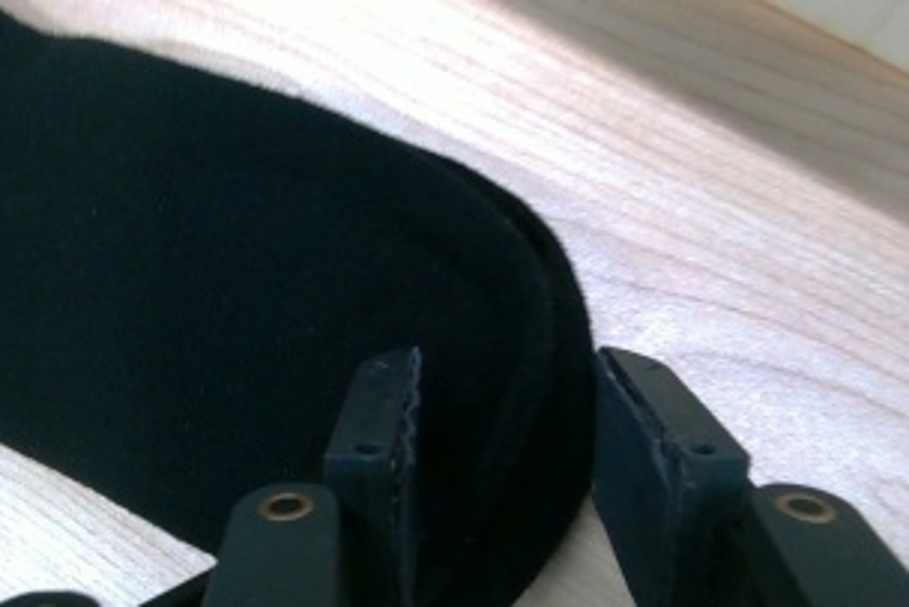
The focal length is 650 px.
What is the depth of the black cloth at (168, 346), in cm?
11.1
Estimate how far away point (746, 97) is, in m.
0.121
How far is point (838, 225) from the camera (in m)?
0.116
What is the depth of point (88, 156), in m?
0.118
